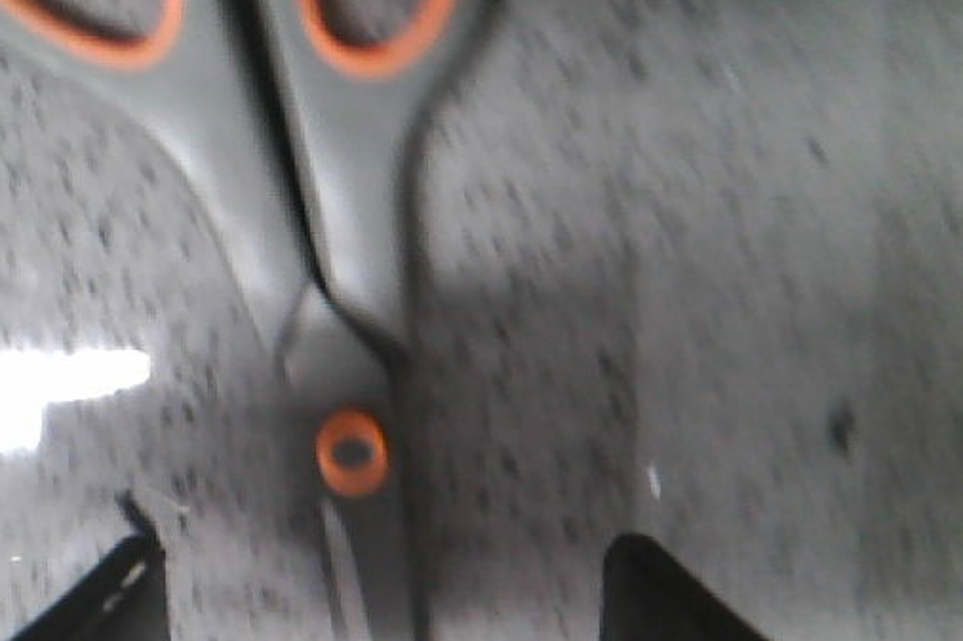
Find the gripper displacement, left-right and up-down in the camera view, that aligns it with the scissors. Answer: 1.4 cm left / 4.1 cm up
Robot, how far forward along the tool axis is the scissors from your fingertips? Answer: 3.9 cm
